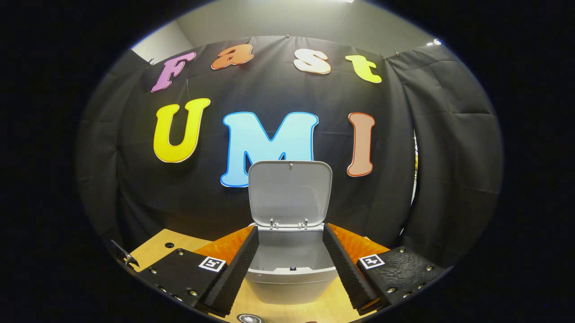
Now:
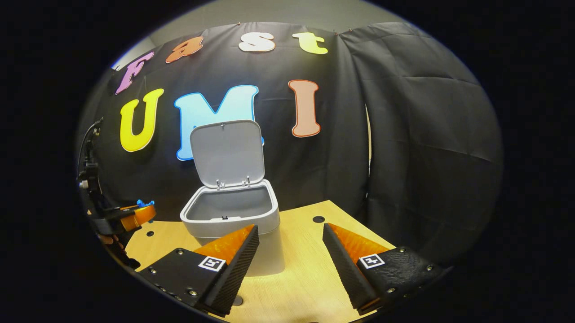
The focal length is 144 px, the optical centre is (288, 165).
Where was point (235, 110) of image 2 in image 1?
[292, 140]
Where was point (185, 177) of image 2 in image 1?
[226, 204]
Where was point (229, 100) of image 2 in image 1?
[286, 128]
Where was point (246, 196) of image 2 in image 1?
[299, 237]
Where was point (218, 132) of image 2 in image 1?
[284, 170]
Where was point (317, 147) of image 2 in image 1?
[366, 187]
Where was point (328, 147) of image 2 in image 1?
[376, 187]
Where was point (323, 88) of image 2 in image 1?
[379, 123]
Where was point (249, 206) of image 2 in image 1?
[298, 246]
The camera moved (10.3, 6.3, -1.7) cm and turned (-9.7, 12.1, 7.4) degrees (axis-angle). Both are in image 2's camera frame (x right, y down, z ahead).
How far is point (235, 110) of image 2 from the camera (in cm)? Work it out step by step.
Same point in image 1: (292, 140)
Lens distortion: too large to triangulate
Depth ≈ 51.4 cm
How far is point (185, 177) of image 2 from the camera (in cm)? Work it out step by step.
Same point in image 1: (226, 204)
Lens distortion: too large to triangulate
Depth ≈ 51.0 cm
